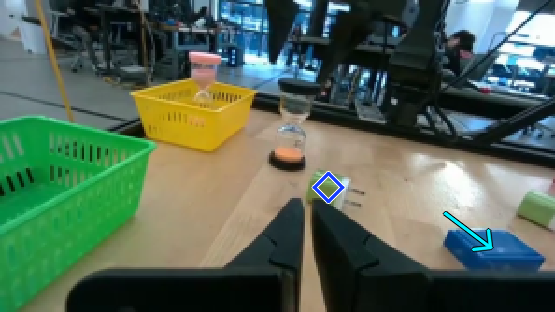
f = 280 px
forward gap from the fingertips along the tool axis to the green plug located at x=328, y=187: 13 centimeters
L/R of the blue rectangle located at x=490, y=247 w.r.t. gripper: right
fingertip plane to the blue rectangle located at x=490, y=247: 8 centimeters
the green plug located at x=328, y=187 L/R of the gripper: right
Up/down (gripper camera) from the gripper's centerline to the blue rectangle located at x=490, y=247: down
